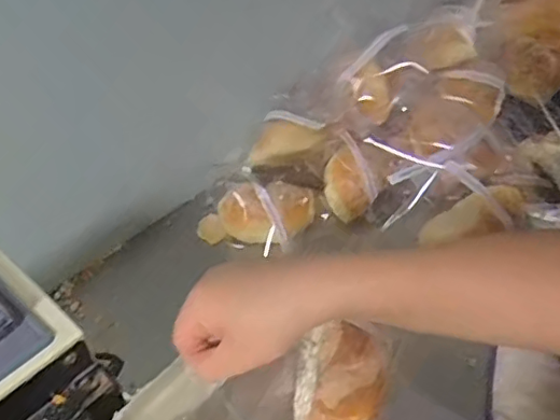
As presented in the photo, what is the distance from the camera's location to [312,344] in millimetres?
443

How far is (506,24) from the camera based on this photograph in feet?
3.17

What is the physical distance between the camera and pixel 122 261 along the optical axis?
726mm

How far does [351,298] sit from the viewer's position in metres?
0.37

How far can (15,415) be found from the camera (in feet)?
1.22

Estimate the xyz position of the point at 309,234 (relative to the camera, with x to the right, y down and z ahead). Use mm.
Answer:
(36, 30, 754)

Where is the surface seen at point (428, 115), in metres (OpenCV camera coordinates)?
(0.172, -0.109, 0.726)

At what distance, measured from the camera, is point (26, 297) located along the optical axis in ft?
1.31

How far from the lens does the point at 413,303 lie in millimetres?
368

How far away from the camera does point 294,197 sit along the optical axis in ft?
2.41

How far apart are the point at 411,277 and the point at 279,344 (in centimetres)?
9.1

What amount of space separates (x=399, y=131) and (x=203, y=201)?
261 millimetres

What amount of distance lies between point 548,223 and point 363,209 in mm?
219

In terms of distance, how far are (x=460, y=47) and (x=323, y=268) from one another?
21.41 inches

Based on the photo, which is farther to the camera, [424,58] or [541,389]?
[424,58]

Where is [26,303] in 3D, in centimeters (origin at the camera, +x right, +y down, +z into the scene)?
(-16.5, 6.1, 39.7)

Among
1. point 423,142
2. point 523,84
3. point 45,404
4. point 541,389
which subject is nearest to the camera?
point 45,404

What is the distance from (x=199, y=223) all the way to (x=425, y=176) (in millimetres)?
278

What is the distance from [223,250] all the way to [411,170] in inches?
9.59

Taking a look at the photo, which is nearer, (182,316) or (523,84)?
(182,316)

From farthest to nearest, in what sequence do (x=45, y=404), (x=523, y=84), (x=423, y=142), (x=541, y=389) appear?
(x=523, y=84)
(x=423, y=142)
(x=541, y=389)
(x=45, y=404)

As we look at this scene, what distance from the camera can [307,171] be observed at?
758mm
